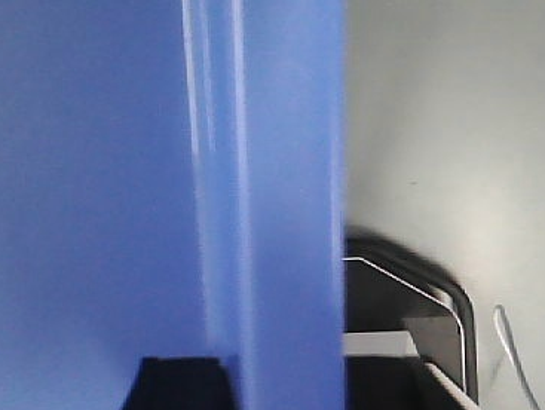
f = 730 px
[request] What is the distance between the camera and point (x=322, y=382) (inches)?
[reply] 4.0 inches.
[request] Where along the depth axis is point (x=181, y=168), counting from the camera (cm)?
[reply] 14.8 centimeters.
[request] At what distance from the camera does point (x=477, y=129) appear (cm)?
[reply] 94.4 centimeters.
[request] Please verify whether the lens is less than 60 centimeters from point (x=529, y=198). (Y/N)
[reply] N.
